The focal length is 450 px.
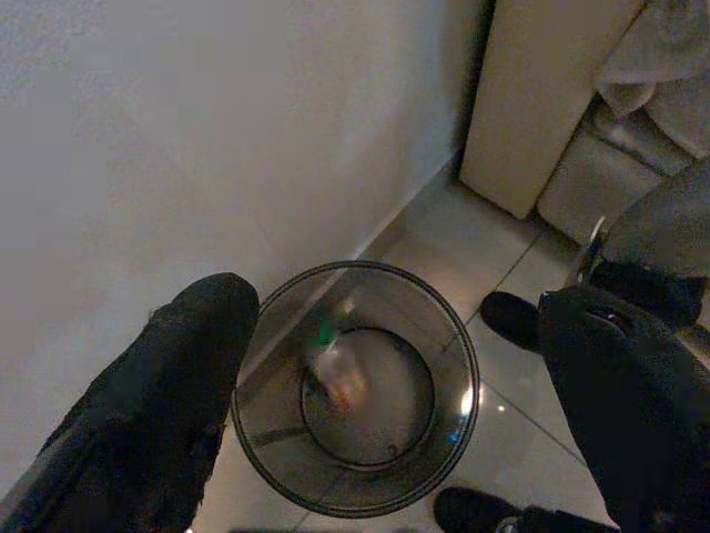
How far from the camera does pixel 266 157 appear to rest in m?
0.384

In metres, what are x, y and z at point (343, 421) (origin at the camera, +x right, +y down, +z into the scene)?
(-0.023, 0.232, 0.674)

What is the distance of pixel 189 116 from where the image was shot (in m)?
0.289

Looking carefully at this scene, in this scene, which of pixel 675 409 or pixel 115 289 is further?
pixel 115 289

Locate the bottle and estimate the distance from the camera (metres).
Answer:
(338, 372), 0.689 metres

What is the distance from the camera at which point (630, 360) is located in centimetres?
6.9

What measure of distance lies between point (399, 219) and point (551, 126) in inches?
10.57

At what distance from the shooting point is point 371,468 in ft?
2.082

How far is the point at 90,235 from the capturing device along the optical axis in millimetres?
285

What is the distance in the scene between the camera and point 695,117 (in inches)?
17.51

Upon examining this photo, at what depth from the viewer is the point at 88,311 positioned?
324 millimetres

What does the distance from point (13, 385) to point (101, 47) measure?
24.1cm

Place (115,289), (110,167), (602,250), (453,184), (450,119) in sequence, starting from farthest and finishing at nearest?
(453,184), (450,119), (602,250), (115,289), (110,167)

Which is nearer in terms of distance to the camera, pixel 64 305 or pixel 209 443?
pixel 209 443

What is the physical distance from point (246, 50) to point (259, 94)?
0.130ft

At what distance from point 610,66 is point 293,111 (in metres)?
0.325

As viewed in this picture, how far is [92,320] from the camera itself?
333mm

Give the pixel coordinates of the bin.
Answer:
(460, 368)

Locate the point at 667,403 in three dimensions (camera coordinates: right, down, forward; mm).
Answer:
(42, 19, 62)
